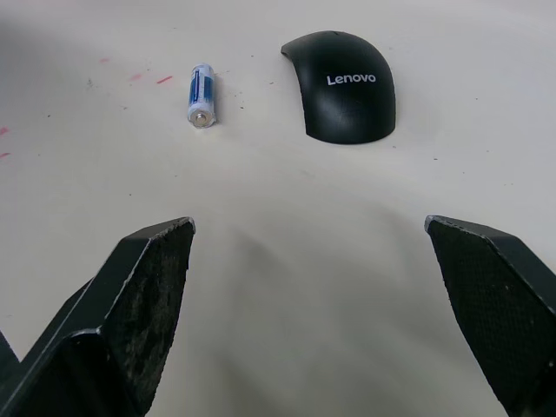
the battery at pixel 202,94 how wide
About 0.013 metres.

